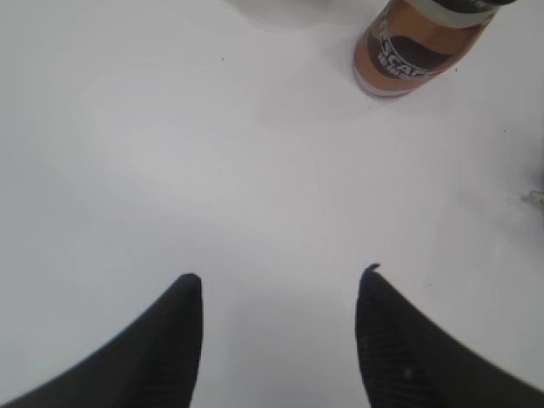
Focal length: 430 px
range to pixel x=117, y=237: 29.8 cm
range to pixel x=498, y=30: 34.5 cm
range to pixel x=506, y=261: 33.9 cm
